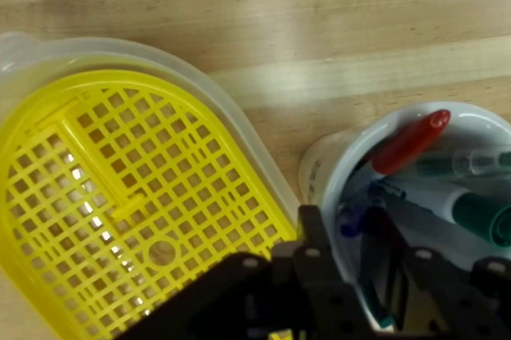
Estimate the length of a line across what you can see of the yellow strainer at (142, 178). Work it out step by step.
Physical span ~ 15.7 cm
Opposite edges: (4, 270), (222, 126)
Span in pixels = sqrt((222 - 4)**2 + (270 - 126)**2) = 261 px
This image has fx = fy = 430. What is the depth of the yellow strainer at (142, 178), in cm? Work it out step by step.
Distance = focal length * physical span / span in pixels = 430 * 15.7 / 261 = 25.9 cm
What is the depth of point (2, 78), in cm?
25.7
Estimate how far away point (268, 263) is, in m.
0.121
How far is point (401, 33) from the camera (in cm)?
28.5
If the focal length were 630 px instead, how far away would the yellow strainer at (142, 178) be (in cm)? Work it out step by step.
Distance = focal length * physical span / span in pixels = 630 * 15.7 / 261 = 37.9 cm
